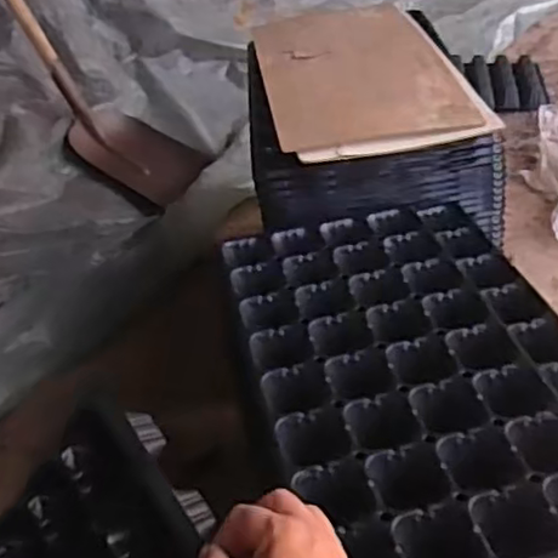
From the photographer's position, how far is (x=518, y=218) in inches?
60.23

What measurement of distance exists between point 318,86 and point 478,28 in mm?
1240

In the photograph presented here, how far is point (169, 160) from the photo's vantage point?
1.82m

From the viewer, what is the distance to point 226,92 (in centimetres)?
219.6

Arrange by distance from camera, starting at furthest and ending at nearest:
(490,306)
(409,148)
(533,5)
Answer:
(533,5) → (409,148) → (490,306)

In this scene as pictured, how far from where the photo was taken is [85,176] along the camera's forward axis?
1.64m

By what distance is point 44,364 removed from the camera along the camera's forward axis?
1.27 meters

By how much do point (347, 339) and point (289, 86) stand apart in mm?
483

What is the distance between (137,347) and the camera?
4.386 ft

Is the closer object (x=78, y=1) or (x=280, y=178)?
(x=280, y=178)

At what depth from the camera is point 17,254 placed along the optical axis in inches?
55.09

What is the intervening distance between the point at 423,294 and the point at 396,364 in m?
0.11

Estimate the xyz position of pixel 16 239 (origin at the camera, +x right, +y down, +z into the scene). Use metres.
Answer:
(-0.482, -0.075, 1.411)

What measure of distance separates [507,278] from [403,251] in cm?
11.8

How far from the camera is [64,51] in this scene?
189.2 centimetres

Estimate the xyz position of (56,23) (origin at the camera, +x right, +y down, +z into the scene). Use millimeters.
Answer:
(-563, -648, 1897)

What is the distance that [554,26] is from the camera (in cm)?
239.1

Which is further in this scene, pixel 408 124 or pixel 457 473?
pixel 408 124

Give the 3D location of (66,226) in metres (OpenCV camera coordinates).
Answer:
(-0.405, -0.103, 1.461)

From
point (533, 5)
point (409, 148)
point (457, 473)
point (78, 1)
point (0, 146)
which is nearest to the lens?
point (457, 473)

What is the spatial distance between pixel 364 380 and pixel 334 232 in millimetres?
263

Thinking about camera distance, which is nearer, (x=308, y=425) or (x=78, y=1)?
(x=308, y=425)

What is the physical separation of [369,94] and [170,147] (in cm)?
95.0
